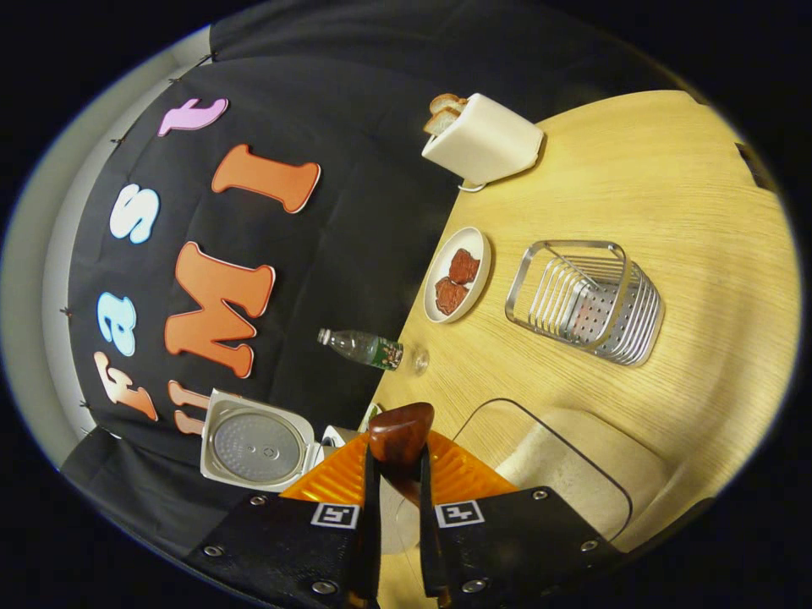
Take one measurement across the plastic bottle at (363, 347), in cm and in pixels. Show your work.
Real span ~ 22.5 cm
Endpoints: (318, 335), (426, 364)
Span in the image = sqrt((426 - 318)**2 + (364 - 335)**2) = 112 px
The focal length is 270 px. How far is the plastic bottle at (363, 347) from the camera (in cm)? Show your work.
Depth = focal length * real span / span in the image = 270 * 22.5 / 112 = 54.2 cm
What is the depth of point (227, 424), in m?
0.416
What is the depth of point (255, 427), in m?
0.445
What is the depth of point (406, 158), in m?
0.651
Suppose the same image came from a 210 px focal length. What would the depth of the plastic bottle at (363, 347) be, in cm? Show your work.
Depth = focal length * real span / span in the image = 210 * 22.5 / 112 = 42.2 cm
